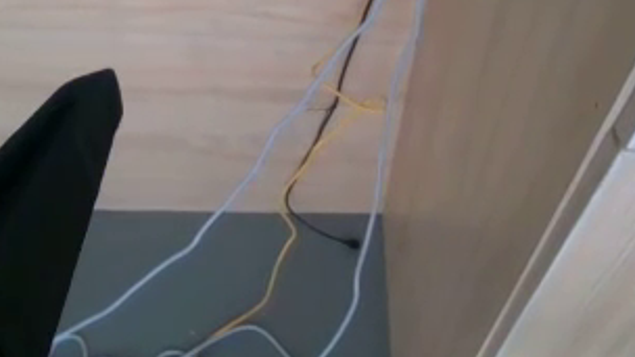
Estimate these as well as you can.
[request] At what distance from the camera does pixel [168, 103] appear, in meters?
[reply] 1.060 meters.
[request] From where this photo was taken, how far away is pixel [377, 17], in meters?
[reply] 0.898 meters.
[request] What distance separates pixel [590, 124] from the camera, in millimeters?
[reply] 383 millimeters.
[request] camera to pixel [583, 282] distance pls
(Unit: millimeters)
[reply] 460 millimeters.
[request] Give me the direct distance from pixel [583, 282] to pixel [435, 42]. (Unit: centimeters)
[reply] 41.0 centimeters.
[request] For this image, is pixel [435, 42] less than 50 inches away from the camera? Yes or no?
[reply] Yes.
